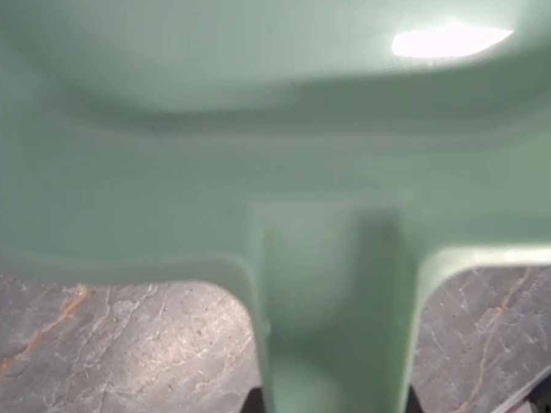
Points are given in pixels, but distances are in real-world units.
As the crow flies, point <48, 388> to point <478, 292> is 0.299 meters.
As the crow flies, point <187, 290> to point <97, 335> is 0.054 meters.
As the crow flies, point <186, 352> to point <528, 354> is 0.296 meters.
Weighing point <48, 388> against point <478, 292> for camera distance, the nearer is point <48, 388>.
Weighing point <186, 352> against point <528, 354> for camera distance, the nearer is point <186, 352>.
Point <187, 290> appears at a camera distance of 0.259 meters.
